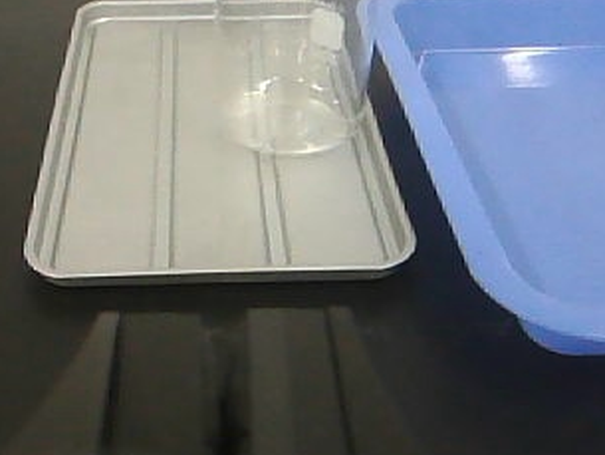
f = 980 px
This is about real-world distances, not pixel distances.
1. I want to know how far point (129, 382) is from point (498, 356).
257 mm.
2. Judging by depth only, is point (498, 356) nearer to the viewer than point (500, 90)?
Yep.
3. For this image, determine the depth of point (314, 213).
396 mm.
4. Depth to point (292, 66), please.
397 mm.
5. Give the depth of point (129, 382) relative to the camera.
98 mm.
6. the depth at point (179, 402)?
96 mm.
